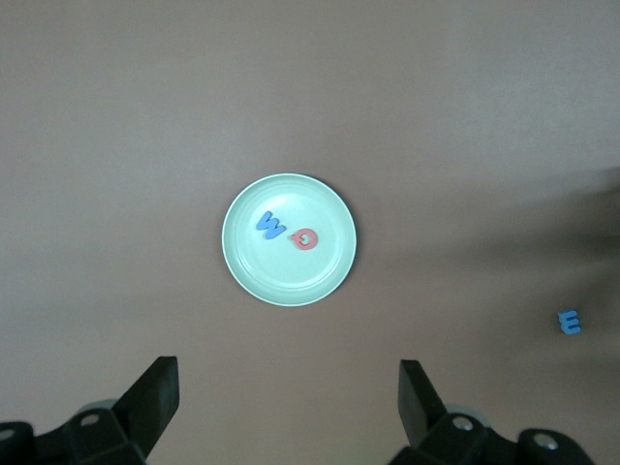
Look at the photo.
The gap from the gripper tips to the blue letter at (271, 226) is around 419 mm.
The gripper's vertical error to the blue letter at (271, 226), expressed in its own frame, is 42 mm up.
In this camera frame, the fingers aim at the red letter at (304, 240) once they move up.
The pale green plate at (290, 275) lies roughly 421 mm from the fingertips.
